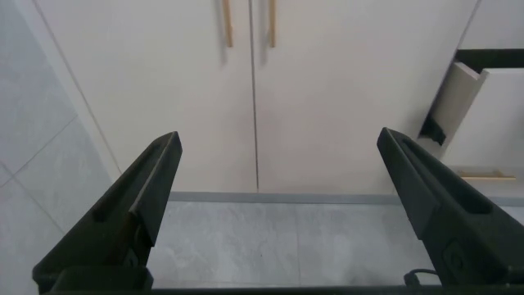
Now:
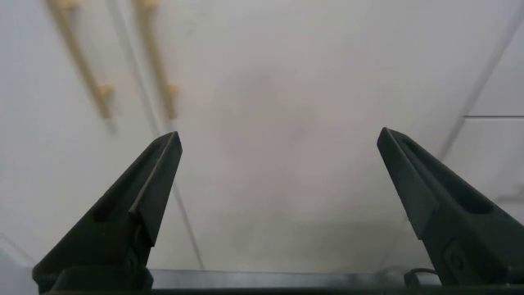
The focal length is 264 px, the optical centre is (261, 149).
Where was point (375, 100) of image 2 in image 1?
[400, 24]
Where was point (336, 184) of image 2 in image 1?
[369, 91]
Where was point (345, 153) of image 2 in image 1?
[378, 64]
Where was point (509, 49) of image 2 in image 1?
out of view
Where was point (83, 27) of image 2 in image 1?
out of view
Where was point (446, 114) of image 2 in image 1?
[442, 35]
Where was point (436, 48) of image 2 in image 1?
out of view
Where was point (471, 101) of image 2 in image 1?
[456, 26]
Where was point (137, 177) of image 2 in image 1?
on the gripper
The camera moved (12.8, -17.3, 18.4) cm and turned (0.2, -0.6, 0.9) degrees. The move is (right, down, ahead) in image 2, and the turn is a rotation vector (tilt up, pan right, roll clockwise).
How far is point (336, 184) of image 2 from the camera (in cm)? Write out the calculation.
Same point in image 1: (369, 91)
Lens distortion: small
Corrected for the turn = (369, 91) rotated by (-0.2, 0.6, -0.9) degrees = (371, 90)
Disparity in y = 90 - 184 = -94 px
Pixels from centre = 90 - 149 = -59 px
Depth = (focal length * move down - pixels from centre * move ahead) / disparity = (264 * (-17.3) - (-59) * 18.4) / (-94) = (-4567.2 - (-1085.6)) / (-94) = -3481.6 / (-94) = 37.0 cm
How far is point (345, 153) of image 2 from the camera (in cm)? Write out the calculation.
Same point in image 1: (378, 64)
Lens distortion: small
Corrected for the turn = (378, 64) rotated by (-0.2, 0.6, -0.9) degrees = (380, 63)
Disparity in y = 63 - 153 = -90 px
Pixels from centre = 63 - 149 = -86 px
Depth = (focal length * move down - pixels from centre * move ahead) / disparity = (264 * (-17.3) - (-86) * 18.4) / (-90) = (-4567.2 - (-1582.4)) / (-90) = -2984.8 / (-90) = 33.2 cm
